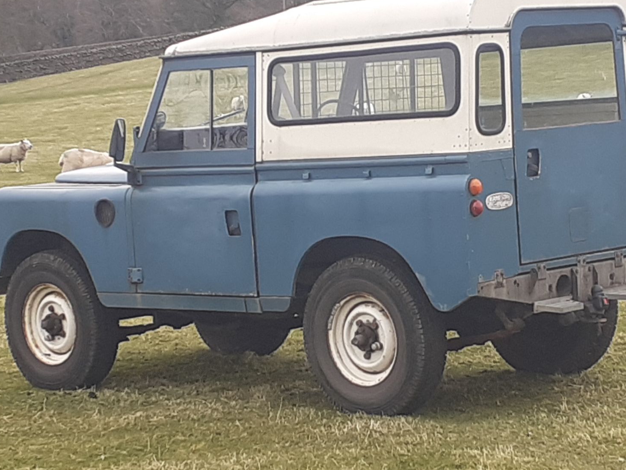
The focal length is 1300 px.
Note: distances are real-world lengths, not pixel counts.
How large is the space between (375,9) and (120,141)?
1.90 m

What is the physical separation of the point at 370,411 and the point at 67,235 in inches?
100

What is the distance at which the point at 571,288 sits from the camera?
728cm

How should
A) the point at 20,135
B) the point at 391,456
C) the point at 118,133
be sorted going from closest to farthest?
the point at 391,456 < the point at 118,133 < the point at 20,135

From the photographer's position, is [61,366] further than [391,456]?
Yes

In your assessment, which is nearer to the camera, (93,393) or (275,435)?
(275,435)

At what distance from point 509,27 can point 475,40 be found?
25cm

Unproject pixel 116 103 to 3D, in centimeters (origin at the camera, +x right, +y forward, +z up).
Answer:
(-653, 4310, 436)

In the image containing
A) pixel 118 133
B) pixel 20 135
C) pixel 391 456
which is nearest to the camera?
pixel 391 456

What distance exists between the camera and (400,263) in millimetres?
7150

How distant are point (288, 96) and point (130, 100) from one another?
1442 inches

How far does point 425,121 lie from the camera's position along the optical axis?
697 cm

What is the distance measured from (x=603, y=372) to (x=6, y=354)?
4539 millimetres

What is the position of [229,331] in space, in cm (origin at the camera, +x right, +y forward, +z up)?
(-60, 940, -70)

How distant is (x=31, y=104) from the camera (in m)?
47.2

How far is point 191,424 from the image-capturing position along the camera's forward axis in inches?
295

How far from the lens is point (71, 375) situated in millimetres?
8605

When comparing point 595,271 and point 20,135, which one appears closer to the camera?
point 595,271

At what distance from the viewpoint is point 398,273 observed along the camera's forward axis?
23.3ft

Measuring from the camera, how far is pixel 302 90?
7540 mm

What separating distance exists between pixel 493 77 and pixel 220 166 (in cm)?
184

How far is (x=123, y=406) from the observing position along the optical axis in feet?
26.6

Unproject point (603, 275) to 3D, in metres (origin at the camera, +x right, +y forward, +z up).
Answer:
(1.68, 7.44, -0.24)
